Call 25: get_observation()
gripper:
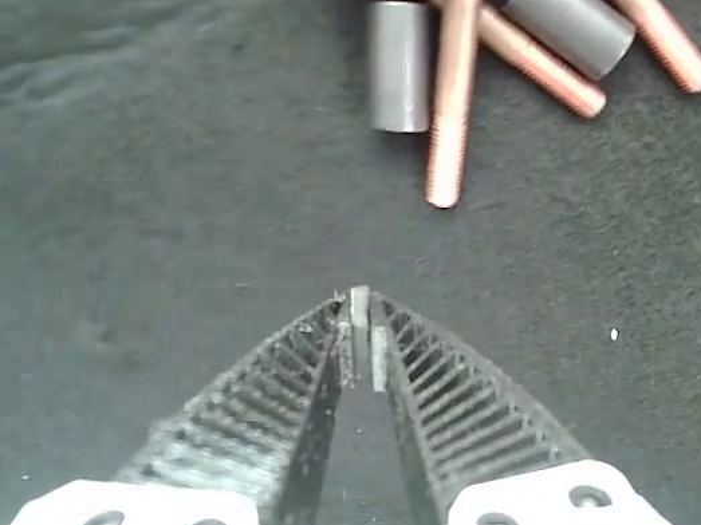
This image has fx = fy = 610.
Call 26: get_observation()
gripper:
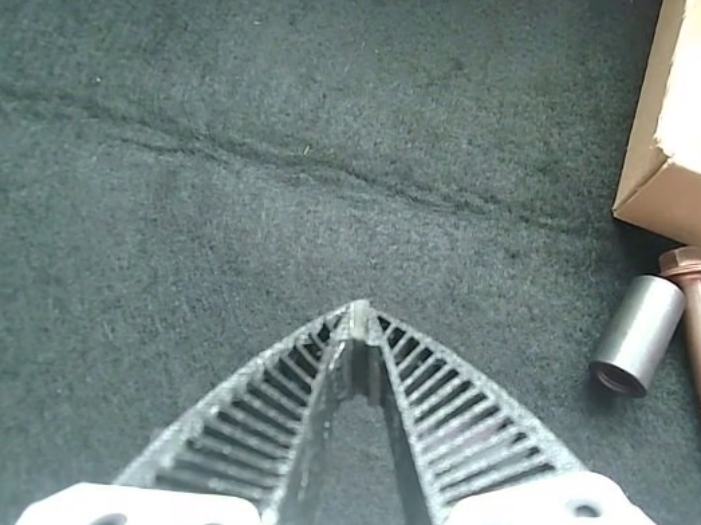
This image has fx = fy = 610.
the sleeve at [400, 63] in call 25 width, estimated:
0.02m
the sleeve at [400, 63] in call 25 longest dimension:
0.03m
